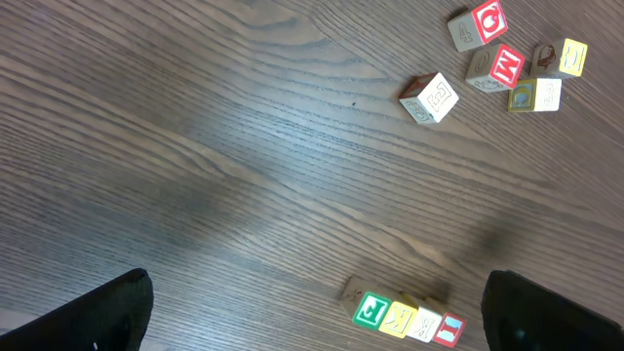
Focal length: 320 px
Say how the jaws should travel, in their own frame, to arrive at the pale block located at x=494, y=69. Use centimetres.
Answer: right 15.8; up 3.5; forward 21.6
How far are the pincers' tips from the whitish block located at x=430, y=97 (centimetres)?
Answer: 21.4
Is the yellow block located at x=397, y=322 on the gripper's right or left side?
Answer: right
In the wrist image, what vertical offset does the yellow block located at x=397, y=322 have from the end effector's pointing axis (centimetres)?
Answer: down 16.8
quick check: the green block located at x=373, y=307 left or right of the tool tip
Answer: right
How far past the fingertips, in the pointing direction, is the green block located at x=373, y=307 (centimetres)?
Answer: 12.4
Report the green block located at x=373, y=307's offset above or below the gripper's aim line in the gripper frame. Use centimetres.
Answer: down 14.8
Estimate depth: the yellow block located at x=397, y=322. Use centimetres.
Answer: 28.1
